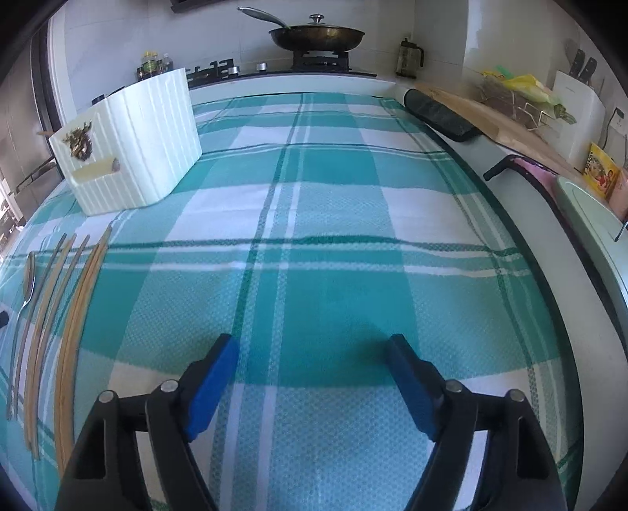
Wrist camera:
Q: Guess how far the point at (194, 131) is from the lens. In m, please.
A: The point at (194, 131) sits about 0.233 metres away.
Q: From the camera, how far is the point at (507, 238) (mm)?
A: Its depth is about 158 millimetres.
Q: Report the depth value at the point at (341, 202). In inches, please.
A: It's roughly 7.5 inches from the lens.
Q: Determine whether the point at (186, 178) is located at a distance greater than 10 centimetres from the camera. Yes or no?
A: Yes.
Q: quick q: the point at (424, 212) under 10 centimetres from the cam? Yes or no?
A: No.
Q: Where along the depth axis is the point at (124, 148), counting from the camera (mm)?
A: Around 145 millimetres.
